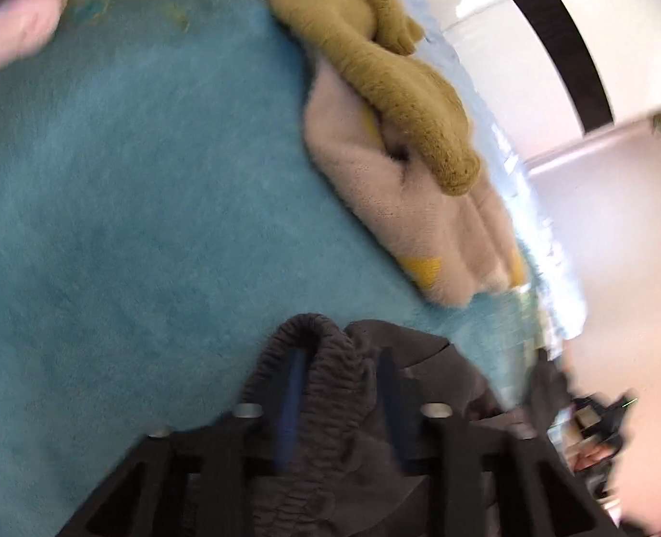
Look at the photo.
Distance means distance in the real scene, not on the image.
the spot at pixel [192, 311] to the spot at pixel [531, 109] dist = 77.8 inches
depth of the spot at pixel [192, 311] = 4.5 inches
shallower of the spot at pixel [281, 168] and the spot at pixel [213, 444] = The spot at pixel [213, 444]
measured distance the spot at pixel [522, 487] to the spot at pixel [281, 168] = 7.5 inches
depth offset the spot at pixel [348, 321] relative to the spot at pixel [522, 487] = 5.3 inches
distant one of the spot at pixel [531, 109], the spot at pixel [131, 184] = The spot at pixel [531, 109]
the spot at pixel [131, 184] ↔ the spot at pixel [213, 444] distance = 4.5 inches
